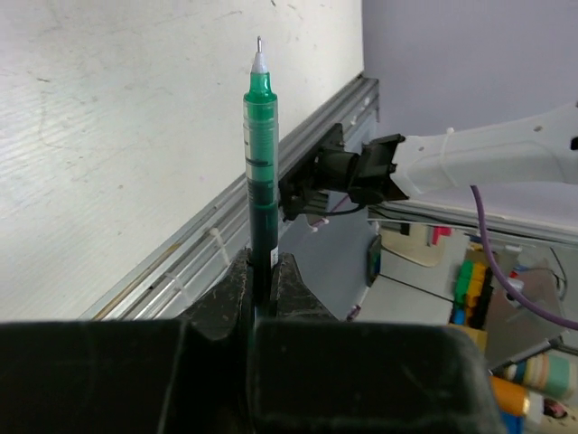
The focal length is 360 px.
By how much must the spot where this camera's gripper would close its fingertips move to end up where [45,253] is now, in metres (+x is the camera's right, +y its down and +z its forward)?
(-0.155, 0.006, 0.088)

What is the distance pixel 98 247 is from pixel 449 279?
2820 millimetres

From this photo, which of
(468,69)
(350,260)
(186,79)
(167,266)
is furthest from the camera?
(350,260)

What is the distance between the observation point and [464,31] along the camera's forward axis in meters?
0.60

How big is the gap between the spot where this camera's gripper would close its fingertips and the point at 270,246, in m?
0.02

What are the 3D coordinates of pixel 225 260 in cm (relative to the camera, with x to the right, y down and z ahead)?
(-6.7, 4.7, 41.6)

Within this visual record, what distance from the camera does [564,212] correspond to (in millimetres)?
674

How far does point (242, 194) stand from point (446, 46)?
48.5cm

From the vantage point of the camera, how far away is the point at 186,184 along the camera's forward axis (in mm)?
337

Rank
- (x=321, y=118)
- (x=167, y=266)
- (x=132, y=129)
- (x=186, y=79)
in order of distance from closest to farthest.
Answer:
(x=132, y=129) → (x=186, y=79) → (x=167, y=266) → (x=321, y=118)

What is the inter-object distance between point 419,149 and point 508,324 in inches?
27.05

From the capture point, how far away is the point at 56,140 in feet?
0.75

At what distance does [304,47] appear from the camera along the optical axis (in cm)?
47.0

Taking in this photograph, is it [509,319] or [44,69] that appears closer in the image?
[44,69]

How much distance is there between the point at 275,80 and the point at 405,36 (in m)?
0.36

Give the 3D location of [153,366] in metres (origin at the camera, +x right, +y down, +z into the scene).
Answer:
(-0.014, 0.015, 0.037)

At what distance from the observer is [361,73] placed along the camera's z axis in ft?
2.35

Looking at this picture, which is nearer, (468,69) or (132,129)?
(132,129)

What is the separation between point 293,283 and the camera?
0.11 m

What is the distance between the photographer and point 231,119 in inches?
14.69

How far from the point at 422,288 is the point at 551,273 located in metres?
1.88

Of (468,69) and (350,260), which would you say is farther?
(350,260)

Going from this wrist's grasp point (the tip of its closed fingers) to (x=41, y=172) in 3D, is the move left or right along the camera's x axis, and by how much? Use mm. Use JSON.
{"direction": "left", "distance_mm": 149}

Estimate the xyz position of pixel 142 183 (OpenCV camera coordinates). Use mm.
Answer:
(-116, -30, 293)

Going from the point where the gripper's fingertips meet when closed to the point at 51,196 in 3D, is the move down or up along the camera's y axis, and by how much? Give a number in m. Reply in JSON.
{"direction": "up", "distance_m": 0.033}

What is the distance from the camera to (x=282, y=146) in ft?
1.54

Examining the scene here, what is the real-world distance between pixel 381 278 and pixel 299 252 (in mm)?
2388
